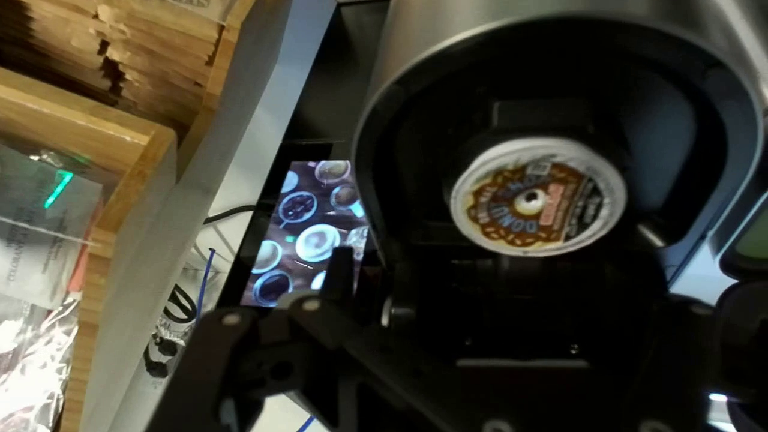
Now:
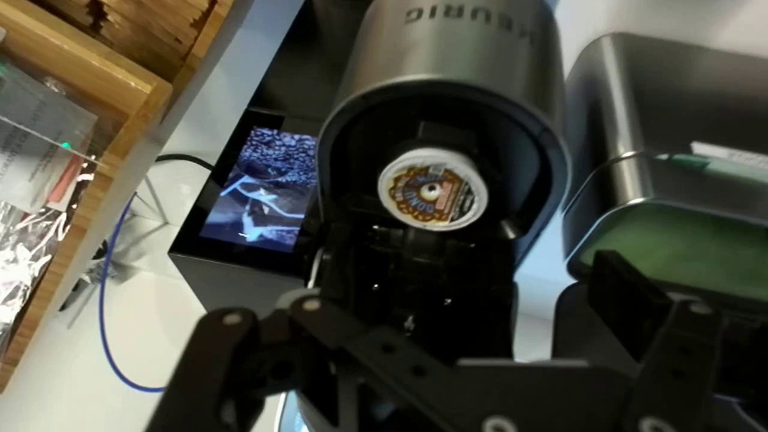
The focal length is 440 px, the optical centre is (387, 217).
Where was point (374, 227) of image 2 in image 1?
[453, 261]
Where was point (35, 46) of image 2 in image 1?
[15, 117]
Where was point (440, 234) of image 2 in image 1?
[549, 259]
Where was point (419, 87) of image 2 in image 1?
[482, 45]
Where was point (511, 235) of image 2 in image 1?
[658, 243]
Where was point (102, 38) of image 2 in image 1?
[125, 100]
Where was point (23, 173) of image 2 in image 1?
[35, 265]
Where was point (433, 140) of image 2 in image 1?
[518, 127]
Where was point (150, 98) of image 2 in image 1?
[148, 151]
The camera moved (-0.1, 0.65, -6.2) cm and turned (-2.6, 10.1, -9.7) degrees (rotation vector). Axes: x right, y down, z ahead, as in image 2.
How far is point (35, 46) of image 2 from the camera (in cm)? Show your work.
Match in image 1: (15, 117)
Lens distortion: small
Corrected for the turn = (15, 117) rotated by (2.6, -10.1, 9.7) degrees = (-120, -8)
Shift in x = -120 - 35 = -155 px
Pixels from centre = -120 - 387 = -507 px
Depth = (focal length * move right - pixels from centre * move ahead) / shift = (440 * (-0.1) - (-507) * (-6.2)) / (-155) = (-44 - 3143.4) / (-155) = -3187.4 / (-155) = 20.6 cm
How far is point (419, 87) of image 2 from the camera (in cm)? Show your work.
Match in image 1: (482, 45)
Lens distortion: small
Corrected for the turn = (482, 45) rotated by (2.6, -10.1, 9.7) degrees = (433, 39)
Shift in y = 39 - 87 = -48 px
Pixels from centre = 39 - 217 = -178 px
Depth = (focal length * move down - pixels from centre * move ahead) / shift = (440 * 0.65 - (-178) * (-6.2)) / (-48) = (286 - 1103.6) / (-48) = -817.6 / (-48) = 17.0 cm
